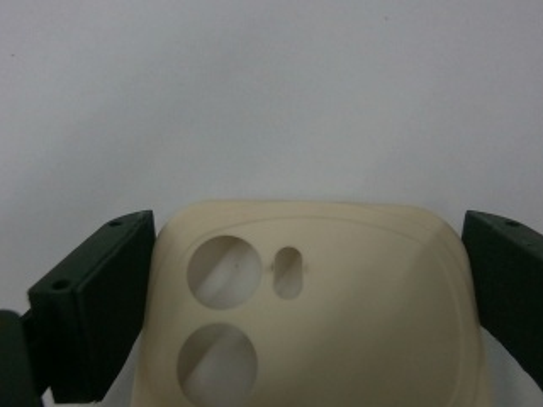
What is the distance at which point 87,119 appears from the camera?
133 millimetres

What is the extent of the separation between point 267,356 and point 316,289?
0.063ft

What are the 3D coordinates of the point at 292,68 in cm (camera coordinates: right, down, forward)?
(0.8, -5.1, 13.9)

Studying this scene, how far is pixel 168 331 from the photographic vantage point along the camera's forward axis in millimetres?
86

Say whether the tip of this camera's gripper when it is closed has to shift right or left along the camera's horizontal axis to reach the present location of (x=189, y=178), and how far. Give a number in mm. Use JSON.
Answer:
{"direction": "left", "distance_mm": 39}

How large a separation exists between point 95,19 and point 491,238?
161mm

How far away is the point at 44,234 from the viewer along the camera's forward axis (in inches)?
4.67

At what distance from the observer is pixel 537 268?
0.069 metres

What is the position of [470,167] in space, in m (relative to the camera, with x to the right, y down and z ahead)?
(0.068, -0.012, 0.123)

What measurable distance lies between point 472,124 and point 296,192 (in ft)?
0.223

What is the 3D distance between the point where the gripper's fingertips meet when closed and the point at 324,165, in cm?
2.5

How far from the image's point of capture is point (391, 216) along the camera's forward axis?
0.090m

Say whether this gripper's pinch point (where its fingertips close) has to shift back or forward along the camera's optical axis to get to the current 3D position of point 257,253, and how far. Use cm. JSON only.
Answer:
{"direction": "back", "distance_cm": 2.0}

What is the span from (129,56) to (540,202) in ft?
0.511

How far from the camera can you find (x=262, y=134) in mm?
129

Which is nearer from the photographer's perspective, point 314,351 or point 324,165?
point 314,351

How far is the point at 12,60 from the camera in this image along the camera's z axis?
0.143 meters

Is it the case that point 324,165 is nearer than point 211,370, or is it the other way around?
point 211,370

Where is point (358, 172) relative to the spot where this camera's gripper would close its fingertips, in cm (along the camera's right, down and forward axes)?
(1.8, -1.8, 1.0)

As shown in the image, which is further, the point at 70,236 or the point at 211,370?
the point at 70,236

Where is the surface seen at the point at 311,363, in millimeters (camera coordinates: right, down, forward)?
(9, 37, 83)

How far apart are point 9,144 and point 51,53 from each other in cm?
4.1

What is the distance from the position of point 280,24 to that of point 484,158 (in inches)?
3.61

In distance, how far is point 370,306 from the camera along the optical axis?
86 millimetres

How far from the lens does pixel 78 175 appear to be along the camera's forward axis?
12.6 centimetres
